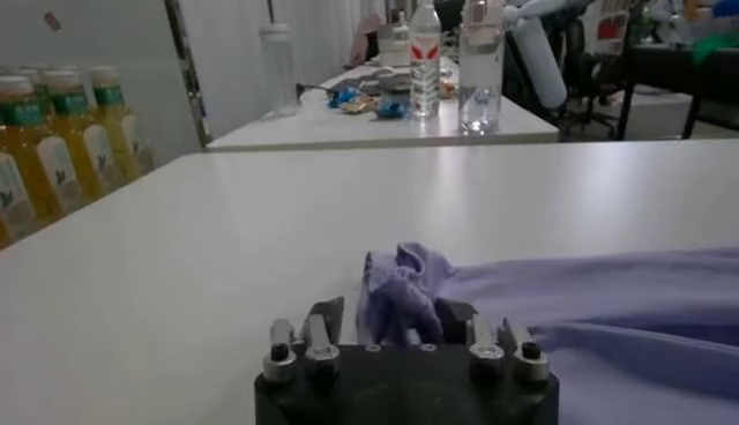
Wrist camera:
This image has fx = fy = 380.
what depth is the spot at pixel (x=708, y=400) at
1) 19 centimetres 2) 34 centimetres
1) 19 centimetres
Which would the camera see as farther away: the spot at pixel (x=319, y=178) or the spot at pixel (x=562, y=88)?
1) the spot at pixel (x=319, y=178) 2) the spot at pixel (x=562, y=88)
2) the spot at pixel (x=562, y=88)
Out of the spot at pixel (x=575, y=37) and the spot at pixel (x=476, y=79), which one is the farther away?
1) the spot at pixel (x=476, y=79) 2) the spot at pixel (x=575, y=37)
2) the spot at pixel (x=575, y=37)
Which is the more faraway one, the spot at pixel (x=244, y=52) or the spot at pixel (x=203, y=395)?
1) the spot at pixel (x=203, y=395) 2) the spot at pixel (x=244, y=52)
2) the spot at pixel (x=244, y=52)
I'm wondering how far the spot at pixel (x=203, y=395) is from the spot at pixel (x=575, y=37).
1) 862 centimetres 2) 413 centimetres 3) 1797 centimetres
2) 413 centimetres
